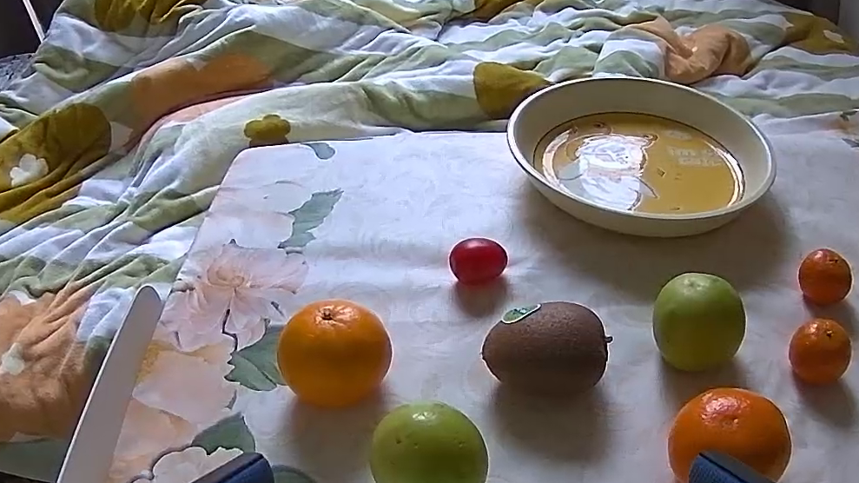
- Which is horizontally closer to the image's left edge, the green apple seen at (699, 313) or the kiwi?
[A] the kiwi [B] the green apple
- A
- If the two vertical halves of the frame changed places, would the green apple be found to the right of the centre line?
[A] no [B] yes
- A
